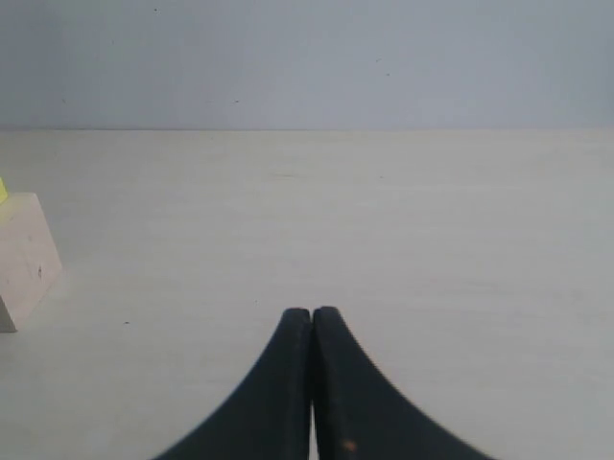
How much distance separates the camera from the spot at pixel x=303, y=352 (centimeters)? ~9.3 centimeters
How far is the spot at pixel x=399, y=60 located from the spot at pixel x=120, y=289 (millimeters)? ~451 millimeters
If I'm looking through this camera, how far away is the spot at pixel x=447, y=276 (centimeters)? ~41.3 centimeters
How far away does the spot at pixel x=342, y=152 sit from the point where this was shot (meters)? ~0.629 meters
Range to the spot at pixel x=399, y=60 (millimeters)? ~632 millimeters
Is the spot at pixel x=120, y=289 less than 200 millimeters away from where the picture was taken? No
